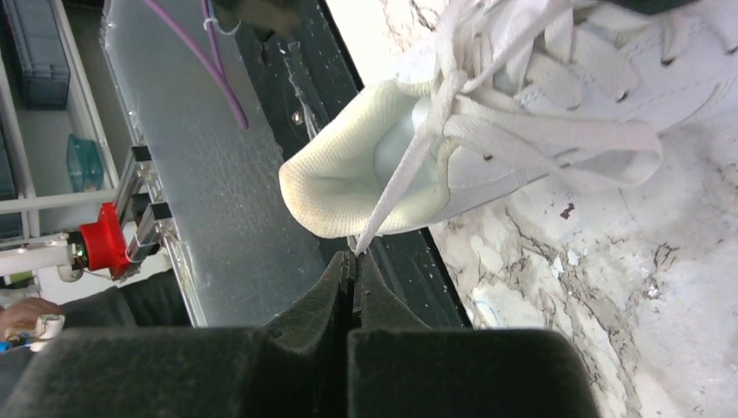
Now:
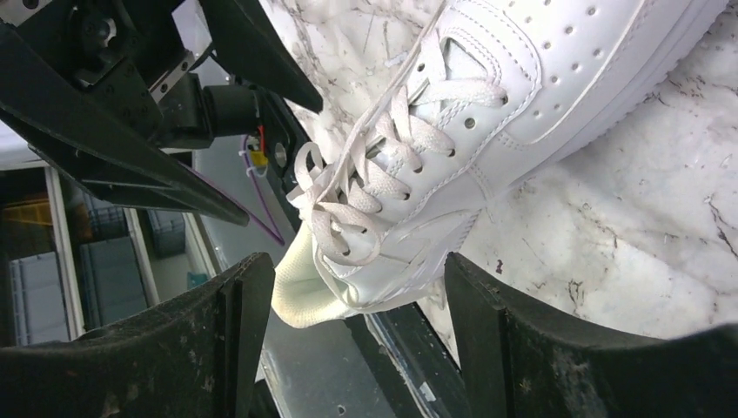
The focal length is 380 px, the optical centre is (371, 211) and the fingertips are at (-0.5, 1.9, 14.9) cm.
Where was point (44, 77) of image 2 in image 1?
out of view
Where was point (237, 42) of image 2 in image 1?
out of view
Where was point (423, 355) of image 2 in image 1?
[414, 284]
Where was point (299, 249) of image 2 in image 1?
[337, 136]
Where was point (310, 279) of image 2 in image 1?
[336, 178]
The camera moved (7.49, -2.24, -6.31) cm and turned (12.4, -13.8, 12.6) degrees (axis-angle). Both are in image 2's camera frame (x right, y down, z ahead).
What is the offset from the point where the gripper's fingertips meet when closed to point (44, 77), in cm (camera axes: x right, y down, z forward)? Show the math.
In image 1: out of view, so can't triangulate
Depth: about 13.3 cm
Right of the camera: about -11.6 cm
Down from the camera: about -4.7 cm
Offset = (right, down, depth) - fingertips = (-11.6, -4.7, 13.3) - (-0.5, 1.9, 14.9) = (-11.1, -6.6, -1.6) cm
Is that point where the fingertips would close? no
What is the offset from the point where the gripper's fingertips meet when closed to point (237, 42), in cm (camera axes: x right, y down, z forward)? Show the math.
In image 1: out of view, so can't triangulate
Depth: about 21.6 cm
Right of the camera = (x - centre x) * depth / focal length = (237 - 371) * 21.6 / 380 = -7.6 cm
Down from the camera = (y - centre y) * depth / focal length = (42 - 211) * 21.6 / 380 = -9.6 cm
Offset = (right, down, depth) - fingertips = (-7.6, -9.6, 21.6) - (-0.5, 1.9, 14.9) = (-7.1, -11.5, 6.7) cm
Is that point where the fingertips would close? no
